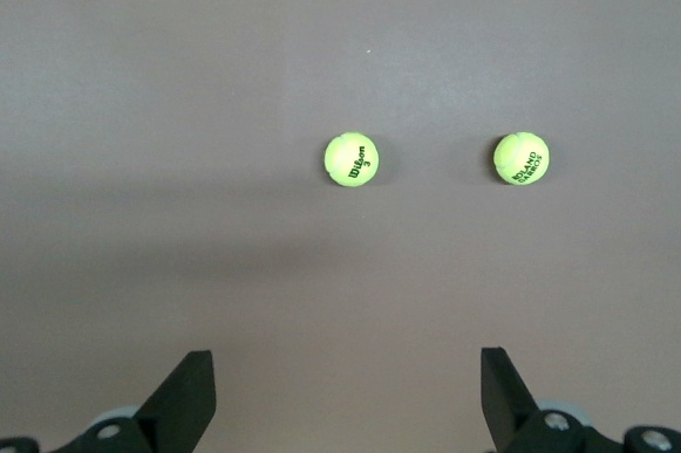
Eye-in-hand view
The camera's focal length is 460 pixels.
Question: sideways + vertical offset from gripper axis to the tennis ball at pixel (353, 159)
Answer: left by 0.6 inches; up by 2.1 inches

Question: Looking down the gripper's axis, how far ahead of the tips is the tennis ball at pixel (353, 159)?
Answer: 15.1 inches

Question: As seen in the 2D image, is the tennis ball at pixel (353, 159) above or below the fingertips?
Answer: above

